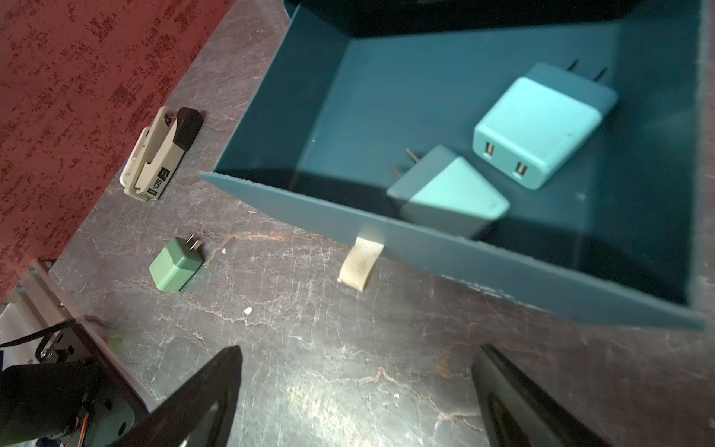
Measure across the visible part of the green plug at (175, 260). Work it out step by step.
Physical size: about 4.4 cm
Endpoints: (162, 250), (192, 275)
Size in pixels = sqrt((192 - 162)^2 + (275 - 250)^2) = 39 px
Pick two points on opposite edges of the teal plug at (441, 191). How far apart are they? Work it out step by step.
Physical size: about 4.8 cm
Endpoints: (405, 173), (495, 219)
Size in pixels = sqrt((495 - 405)^2 + (219 - 173)^2) = 101 px
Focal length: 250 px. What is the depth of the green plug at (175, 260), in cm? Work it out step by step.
Distance from the camera = focal length * physical size / size in pixels = 250 * 4.4 / 39 = 28.2 cm
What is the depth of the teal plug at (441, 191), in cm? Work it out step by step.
Distance from the camera = focal length * physical size / size in pixels = 250 * 4.8 / 101 = 11.9 cm
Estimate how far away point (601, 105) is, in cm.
11.0
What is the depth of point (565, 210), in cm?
12.6
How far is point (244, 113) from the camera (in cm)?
14.9
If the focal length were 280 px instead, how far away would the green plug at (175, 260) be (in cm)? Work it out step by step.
Distance from the camera = focal length * physical size / size in pixels = 280 * 4.4 / 39 = 31.6 cm
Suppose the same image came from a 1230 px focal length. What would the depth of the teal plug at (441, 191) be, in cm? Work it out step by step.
Distance from the camera = focal length * physical size / size in pixels = 1230 * 4.8 / 101 = 58.5 cm
